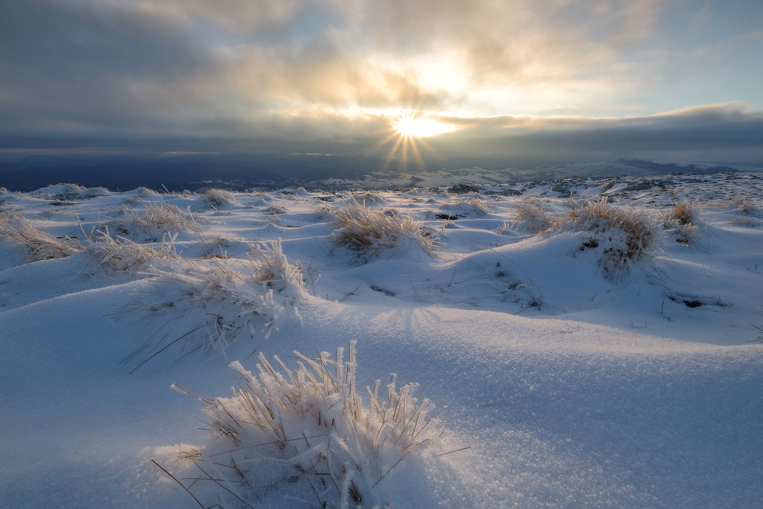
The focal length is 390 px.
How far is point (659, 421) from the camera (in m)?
0.946
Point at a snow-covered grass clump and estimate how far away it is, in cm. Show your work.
Pixel: (216, 301)
Opposite edges: (114, 317), (301, 274)
Size in the image = √((301 - 114)² + (317 - 274)²) = 192 px
Real size ≈ 70.3 cm
Depth = focal length · real size / size in the image = 390 · 70.3 / 192 = 142.8 cm
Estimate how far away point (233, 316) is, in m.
1.356
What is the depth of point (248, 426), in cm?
88.6
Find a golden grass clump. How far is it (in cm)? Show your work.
Pixel: (377, 231)
Opposite edges: (335, 224), (435, 239)
Size in the image = √((435 - 335)² + (239 - 224)²) = 101 px
Real size ≈ 64.7 cm
Depth = focal length · real size / size in the image = 390 · 64.7 / 101 = 249.8 cm
